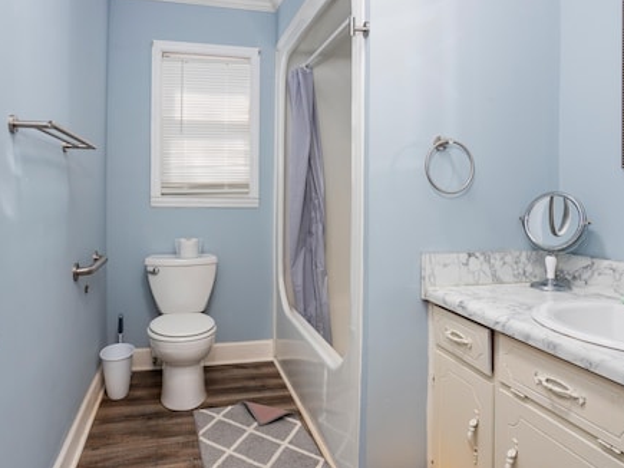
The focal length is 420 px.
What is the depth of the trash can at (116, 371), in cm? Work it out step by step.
Endpoints: (117, 342), (112, 400)
Actual size: about 31.8 cm
Size in the image = sqrt((117 - 112)^2 + (400 - 342)^2) = 58 px
Depth = focal length * actual size / size in the image = 420 * 31.8 / 58 = 230.3 cm
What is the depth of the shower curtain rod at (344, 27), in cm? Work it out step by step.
Endpoints: (302, 65), (370, 26)
Actual size: about 27.8 cm
Size in the image = sqrt((370 - 302)^2 + (65 - 26)^2) = 78 px
Depth = focal length * actual size / size in the image = 420 * 27.8 / 78 = 149.7 cm
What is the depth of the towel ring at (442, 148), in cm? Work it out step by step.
Endpoints: (449, 137), (449, 197)
Actual size: about 21.5 cm
Size in the image = 197 - 137 = 60 px
Depth = focal length * actual size / size in the image = 420 * 21.5 / 60 = 150.5 cm
